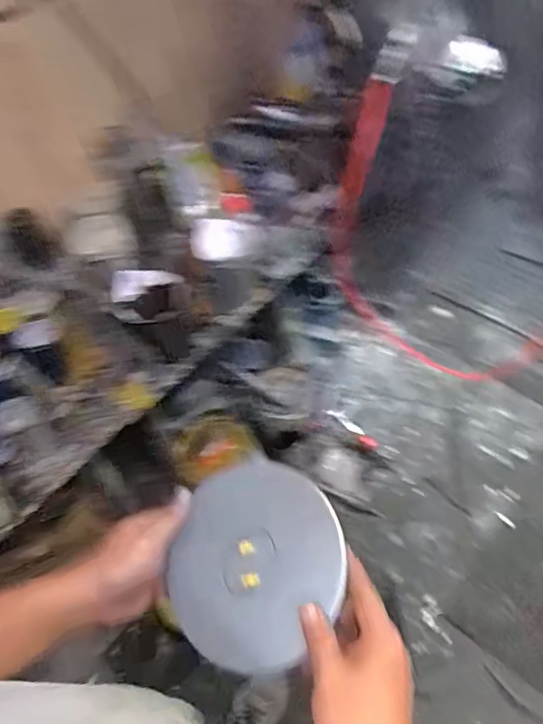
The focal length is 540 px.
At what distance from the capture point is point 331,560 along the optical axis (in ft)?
1.444

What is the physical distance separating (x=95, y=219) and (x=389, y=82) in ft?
2.367

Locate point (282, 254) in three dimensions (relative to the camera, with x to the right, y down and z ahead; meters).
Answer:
(0.027, -0.244, 1.254)

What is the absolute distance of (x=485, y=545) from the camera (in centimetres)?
139.0

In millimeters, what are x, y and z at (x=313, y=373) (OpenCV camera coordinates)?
(135, 38, 1680)

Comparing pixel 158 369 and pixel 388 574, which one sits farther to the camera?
pixel 388 574

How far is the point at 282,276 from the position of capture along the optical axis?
1.284 metres

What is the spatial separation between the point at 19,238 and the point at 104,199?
8.65 inches

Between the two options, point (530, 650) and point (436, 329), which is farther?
point (436, 329)

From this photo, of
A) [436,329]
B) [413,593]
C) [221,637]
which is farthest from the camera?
[436,329]

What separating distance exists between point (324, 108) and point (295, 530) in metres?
1.600

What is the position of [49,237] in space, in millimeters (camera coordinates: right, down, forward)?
(-492, -274, 1265)

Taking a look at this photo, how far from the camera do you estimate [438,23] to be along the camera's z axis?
1368mm

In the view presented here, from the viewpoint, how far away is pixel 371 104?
1.258 m

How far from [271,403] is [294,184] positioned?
2.420ft

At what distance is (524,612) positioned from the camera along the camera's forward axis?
1277 millimetres

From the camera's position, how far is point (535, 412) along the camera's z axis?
166.1 cm

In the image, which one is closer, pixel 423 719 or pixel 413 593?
pixel 423 719

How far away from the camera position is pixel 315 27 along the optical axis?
176.0 centimetres

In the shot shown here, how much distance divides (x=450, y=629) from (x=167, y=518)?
108.7 centimetres

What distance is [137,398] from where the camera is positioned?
111.4 cm

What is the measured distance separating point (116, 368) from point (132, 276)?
20.2cm

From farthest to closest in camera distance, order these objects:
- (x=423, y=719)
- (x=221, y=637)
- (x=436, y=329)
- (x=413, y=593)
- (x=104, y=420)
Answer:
(x=436, y=329) > (x=413, y=593) > (x=423, y=719) > (x=104, y=420) > (x=221, y=637)
